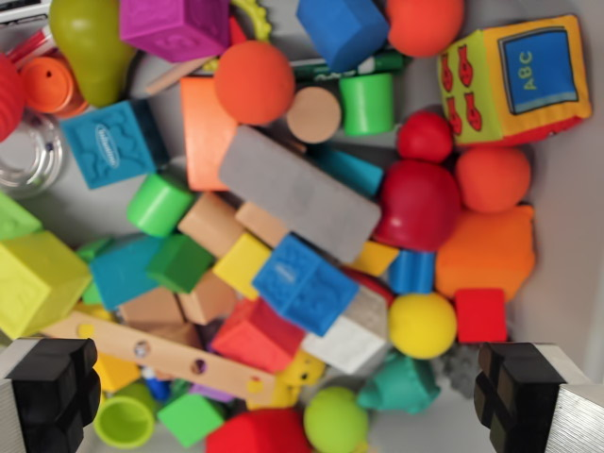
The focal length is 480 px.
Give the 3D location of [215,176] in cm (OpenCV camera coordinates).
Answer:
(-7.9, -4.4, 40.2)

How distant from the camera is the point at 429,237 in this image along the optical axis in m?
0.374

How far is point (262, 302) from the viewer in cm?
41.0

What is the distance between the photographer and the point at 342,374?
18.76 inches

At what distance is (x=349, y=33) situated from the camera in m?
0.335

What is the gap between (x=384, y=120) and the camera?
37.9 cm

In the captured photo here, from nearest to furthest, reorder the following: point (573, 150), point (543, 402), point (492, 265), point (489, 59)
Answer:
1. point (543, 402)
2. point (489, 59)
3. point (573, 150)
4. point (492, 265)

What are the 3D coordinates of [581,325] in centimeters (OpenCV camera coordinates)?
(20.9, 7.5, 36.9)

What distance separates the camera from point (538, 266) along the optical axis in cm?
41.6

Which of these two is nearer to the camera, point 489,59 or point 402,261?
point 489,59

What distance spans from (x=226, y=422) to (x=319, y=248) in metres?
0.189

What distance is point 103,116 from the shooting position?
356mm

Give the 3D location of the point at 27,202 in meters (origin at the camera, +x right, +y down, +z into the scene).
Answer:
(-0.246, -0.022, 0.421)

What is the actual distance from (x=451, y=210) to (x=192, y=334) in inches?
10.07

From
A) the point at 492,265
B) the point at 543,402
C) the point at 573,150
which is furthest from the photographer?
the point at 492,265

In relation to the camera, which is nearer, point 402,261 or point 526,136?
point 526,136

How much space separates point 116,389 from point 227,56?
30.4cm

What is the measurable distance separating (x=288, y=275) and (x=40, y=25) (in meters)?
0.281

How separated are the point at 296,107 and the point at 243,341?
0.196 metres

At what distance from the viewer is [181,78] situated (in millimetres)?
382

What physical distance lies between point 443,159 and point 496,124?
0.060m

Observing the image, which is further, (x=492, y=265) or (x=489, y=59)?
(x=492, y=265)

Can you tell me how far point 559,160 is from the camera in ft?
1.252
